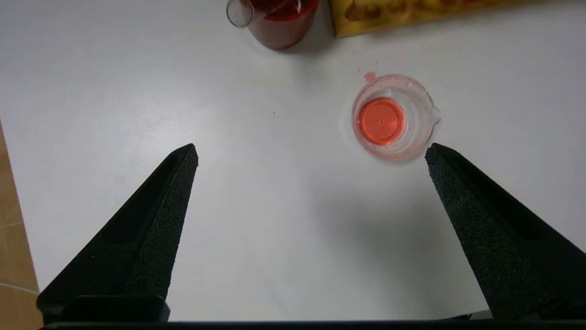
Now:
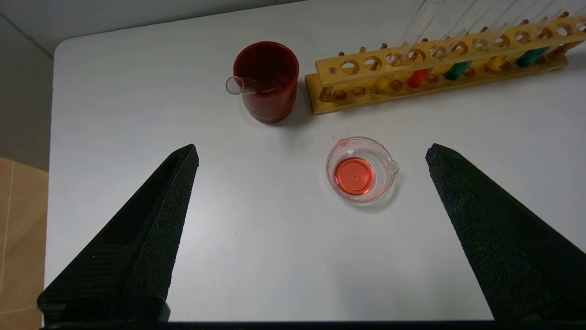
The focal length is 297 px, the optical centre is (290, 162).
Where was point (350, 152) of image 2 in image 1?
[380, 92]
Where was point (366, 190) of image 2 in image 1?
[394, 139]
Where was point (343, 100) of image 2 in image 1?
[375, 18]
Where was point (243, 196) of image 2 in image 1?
[248, 145]
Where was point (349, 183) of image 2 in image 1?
[375, 130]
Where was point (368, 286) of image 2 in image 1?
[388, 243]
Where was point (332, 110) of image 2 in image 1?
[360, 32]
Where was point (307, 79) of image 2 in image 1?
out of view
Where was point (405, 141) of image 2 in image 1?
[448, 77]
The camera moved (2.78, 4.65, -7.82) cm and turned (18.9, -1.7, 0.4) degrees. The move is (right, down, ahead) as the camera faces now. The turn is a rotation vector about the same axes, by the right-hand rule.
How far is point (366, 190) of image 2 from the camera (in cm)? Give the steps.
Match in image 1: (394, 139)
Lens distortion: small
Without the rotation = (394, 139) rotated by (-18.9, 1.7, -0.4) degrees = (407, 238)
Disparity in y = 238 - 190 = 48 px
Pixels from centre = 238 - 162 = 76 px
Depth = (focal length × move down - pixels from centre × move ahead) / disparity = (297 × 4.65 - 76 × (-7.82)) / 48 = (1381.05 - (-594.32)) / 48 = 1975.37 / 48 = 41.2 cm
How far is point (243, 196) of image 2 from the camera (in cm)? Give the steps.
Match in image 1: (248, 145)
Lens distortion: small
Without the rotation = (248, 145) rotated by (-18.9, 1.7, -0.4) degrees = (256, 245)
Disparity in y = 245 - 196 = 49 px
Pixels from centre = 245 - 162 = 83 px
Depth = (focal length × move down - pixels from centre × move ahead) / disparity = (297 × 4.65 - 83 × (-7.82)) / 49 = (1381.05 - (-649.06)) / 49 = 2030.11 / 49 = 41.4 cm
